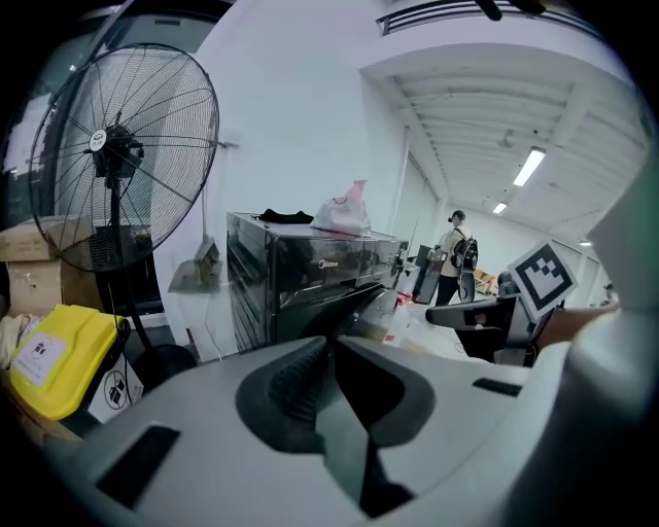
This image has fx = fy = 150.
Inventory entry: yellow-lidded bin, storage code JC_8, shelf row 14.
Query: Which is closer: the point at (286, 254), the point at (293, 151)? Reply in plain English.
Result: Checking the point at (286, 254) against the point at (293, 151), the one with less depth is the point at (286, 254).
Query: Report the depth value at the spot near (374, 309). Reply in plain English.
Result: The camera sees the spot near (374, 309) at a depth of 419 millimeters.
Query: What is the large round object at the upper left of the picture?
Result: It is a black fan on a stand with a wire guard.
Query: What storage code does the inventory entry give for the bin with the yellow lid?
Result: The storage code given for the bin is JC_8.
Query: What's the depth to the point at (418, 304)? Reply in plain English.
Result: The camera depth at the point at (418, 304) is 2581 millimeters.
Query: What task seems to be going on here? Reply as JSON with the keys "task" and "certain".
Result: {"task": "using a gripper near a dark Midea appliance, possibly to open, close or load it", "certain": false}
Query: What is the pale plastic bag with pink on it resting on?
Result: The plastic bag is on top of the dark boxy appliance.
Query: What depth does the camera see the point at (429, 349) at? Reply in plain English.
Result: The point at (429, 349) appears at a camera distance of 1397 millimeters.
